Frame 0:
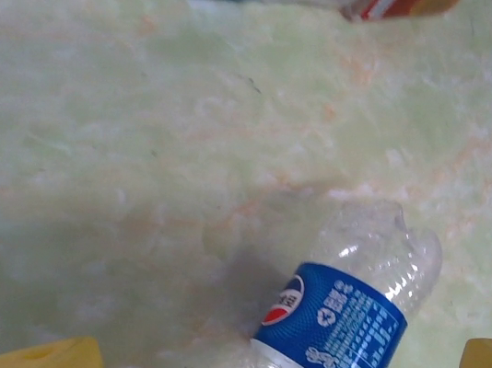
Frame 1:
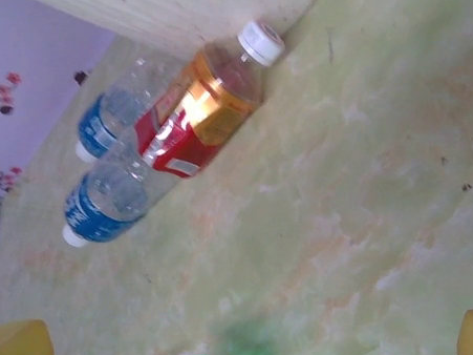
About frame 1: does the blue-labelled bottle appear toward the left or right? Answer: left
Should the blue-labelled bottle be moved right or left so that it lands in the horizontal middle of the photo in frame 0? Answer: left
